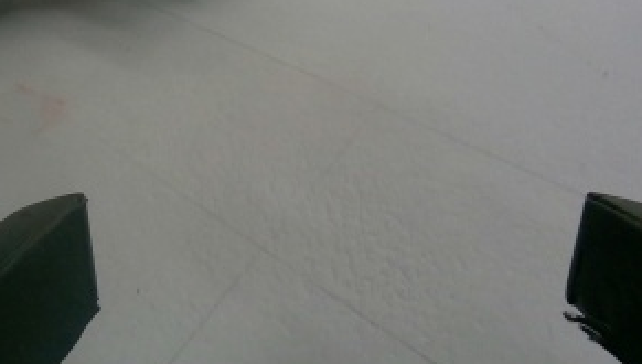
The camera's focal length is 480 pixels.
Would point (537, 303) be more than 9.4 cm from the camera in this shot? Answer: Yes
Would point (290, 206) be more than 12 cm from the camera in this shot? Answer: Yes
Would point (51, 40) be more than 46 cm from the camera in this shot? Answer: No
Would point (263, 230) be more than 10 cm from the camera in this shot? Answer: Yes
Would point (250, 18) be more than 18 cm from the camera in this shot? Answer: Yes
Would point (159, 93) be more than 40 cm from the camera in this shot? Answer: No
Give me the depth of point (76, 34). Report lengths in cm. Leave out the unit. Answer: 29.1
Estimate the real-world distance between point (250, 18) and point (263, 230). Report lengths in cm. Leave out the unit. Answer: 14.1
